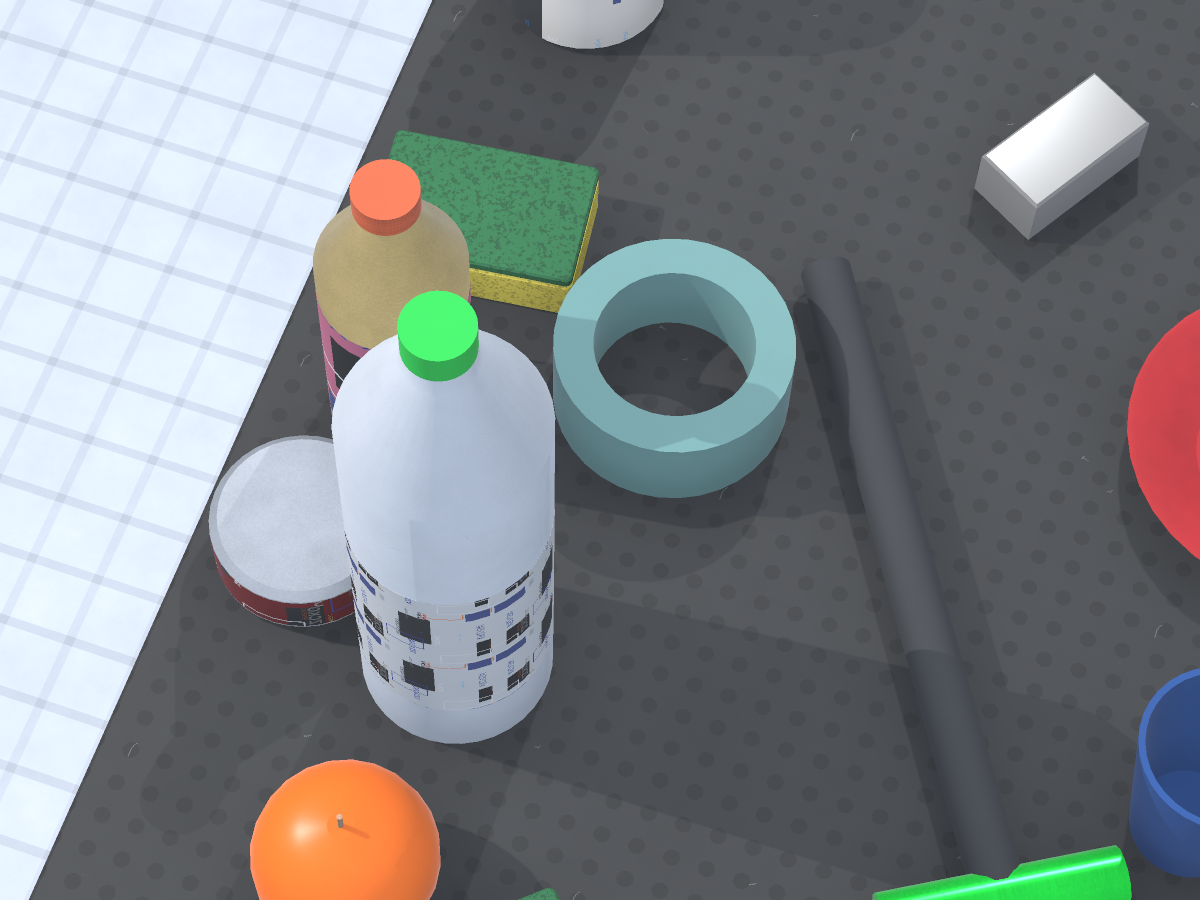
<question>I'd like the distance from the camera to the bottle seen at (449, 522). Answer in meters.</question>
<answer>Somewhere near 1.22 metres.</answer>
<question>What's the depth of the block seen at (1061, 156) in this frame (meters)?</question>
<answer>Estimated at 1.53 metres.</answer>
<question>What distance is the can seen at (284, 533) from the camera at (meters)?</question>
<answer>Somewhere near 1.43 metres.</answer>
<question>Compare the depth of the sponge seen at (509, 214) and pixel (378, 105); which is closer to the camera?</question>
<answer>Pretty sure it's the sponge seen at (509, 214).</answer>
<question>What is the depth value of pixel (314, 441) (meters)?</question>
<answer>It's roughly 1.45 metres from the lens.</answer>
<question>0.81 metres — is pixel (870, 678) closer than that to the camera?</question>
<answer>No.</answer>
<question>How far off is the block seen at (1061, 156) from pixel (378, 105) (meters)?</question>
<answer>roughly 1.00 metres</answer>
